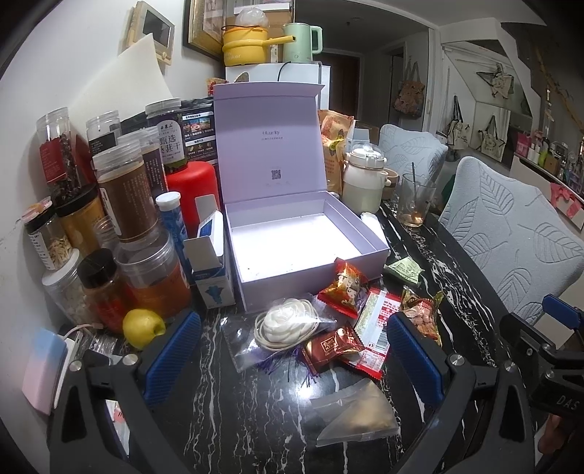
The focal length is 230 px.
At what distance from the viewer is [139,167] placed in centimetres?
18.8

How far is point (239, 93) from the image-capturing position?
37.4cm

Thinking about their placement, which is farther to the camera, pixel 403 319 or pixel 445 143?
pixel 445 143

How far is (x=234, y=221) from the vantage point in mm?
443

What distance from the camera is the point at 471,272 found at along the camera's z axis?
349 millimetres

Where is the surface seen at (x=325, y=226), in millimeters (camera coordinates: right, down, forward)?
(69, -23, 464)

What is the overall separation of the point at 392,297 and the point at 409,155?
0.674 metres

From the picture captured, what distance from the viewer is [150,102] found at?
39.8 centimetres

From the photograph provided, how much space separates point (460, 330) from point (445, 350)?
0.050 m

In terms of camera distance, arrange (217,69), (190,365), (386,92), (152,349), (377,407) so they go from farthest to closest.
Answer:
1. (386,92)
2. (217,69)
3. (190,365)
4. (377,407)
5. (152,349)

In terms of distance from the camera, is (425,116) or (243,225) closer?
(243,225)

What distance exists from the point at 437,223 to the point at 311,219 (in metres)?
0.347

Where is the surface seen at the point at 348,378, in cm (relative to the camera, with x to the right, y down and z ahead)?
(6.3, 15.8, 20.9)

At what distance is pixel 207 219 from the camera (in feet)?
1.067

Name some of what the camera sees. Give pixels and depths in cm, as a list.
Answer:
- open box (306, 251): 39.4 cm

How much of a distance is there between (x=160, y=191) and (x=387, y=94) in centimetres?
341.2

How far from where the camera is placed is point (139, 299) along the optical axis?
0.742ft

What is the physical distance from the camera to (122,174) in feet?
0.560
